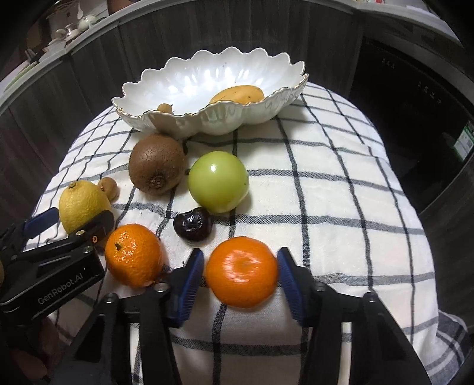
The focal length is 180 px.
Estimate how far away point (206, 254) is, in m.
0.136
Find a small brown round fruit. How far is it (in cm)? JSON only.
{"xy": [157, 165], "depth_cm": 13.8}
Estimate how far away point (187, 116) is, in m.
0.145
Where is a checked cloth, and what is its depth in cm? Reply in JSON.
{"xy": [326, 195], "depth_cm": 16.1}
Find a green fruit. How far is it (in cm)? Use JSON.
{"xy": [218, 182], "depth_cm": 12.7}
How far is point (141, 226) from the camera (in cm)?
11.9
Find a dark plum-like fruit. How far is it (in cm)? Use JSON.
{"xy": [193, 225], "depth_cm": 12.9}
